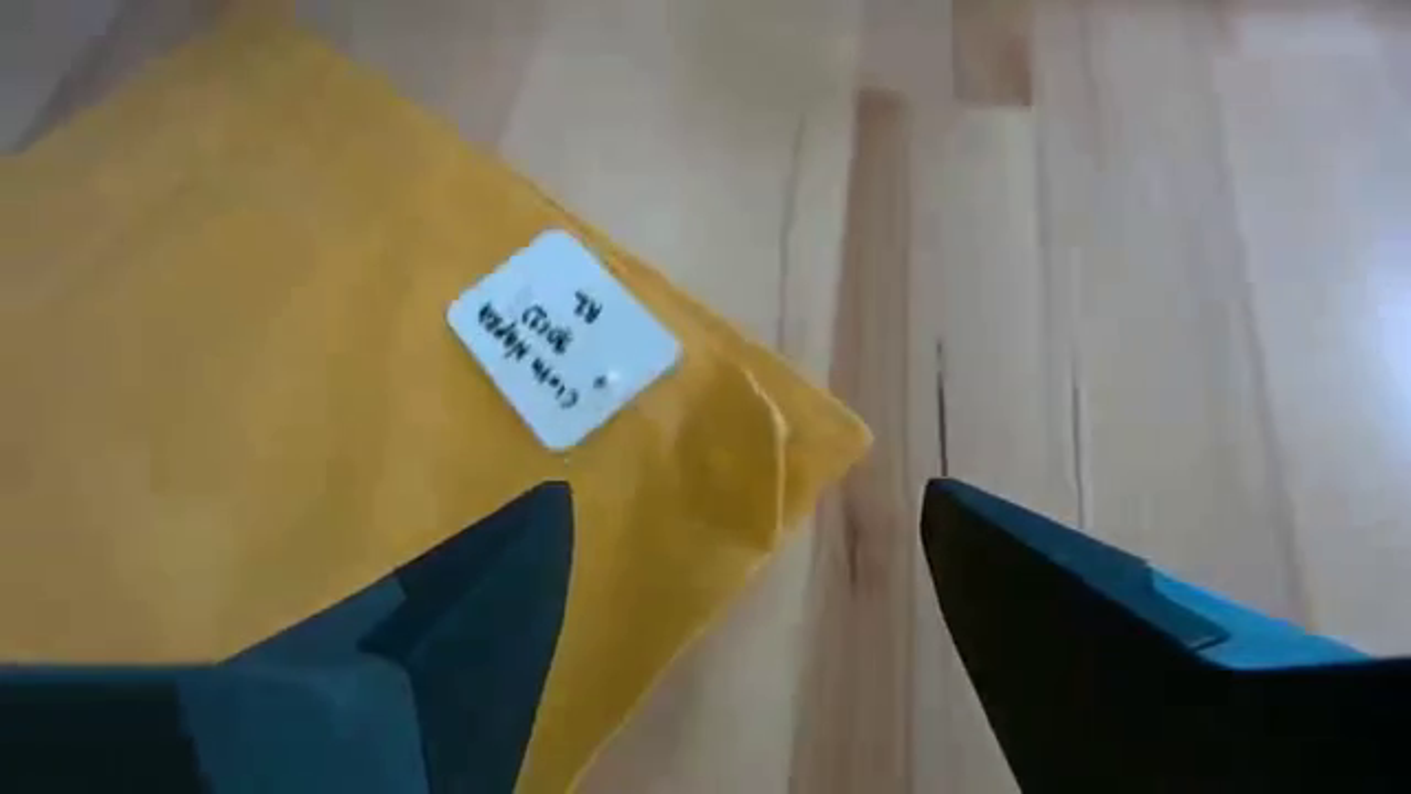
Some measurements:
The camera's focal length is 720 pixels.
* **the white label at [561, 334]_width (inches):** 1.5
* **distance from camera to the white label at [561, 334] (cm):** 17.4
